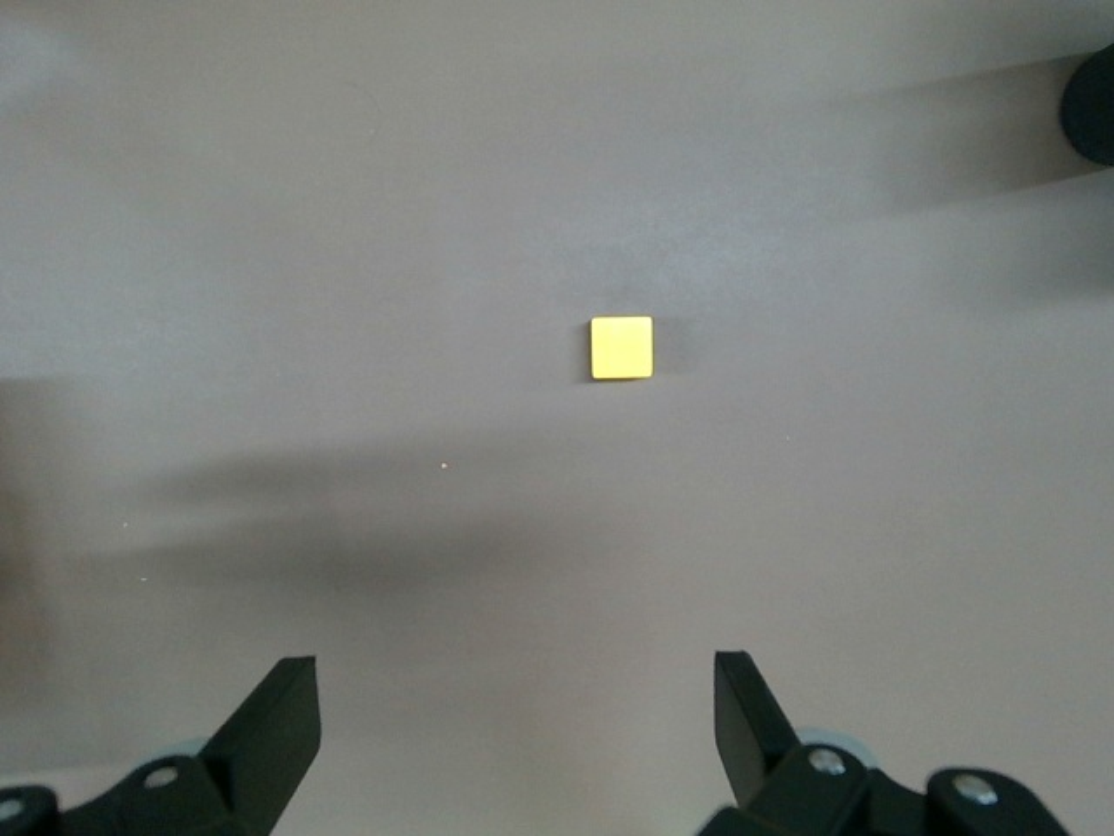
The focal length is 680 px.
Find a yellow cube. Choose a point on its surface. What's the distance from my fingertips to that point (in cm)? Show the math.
Where the fingertips would meet: pixel (516, 666), depth ~ 16.4 cm
Yellow cube: pixel (620, 338), depth ~ 55.8 cm
Ahead = object depth - fingertip depth = 55.8 - 16.4 = 39.4 cm
Right of the fingertips ~ 6.0 cm
Down from the fingertips ~ -12.7 cm
Straight-line distance = sqrt(ahead**2 + right**2 + down**2) = sqrt(39.4**2 + 6.0**2 + (-12.7)**2) = 41.8 cm
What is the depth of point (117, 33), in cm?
57.6
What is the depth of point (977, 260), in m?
0.57
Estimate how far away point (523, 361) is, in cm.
60.2
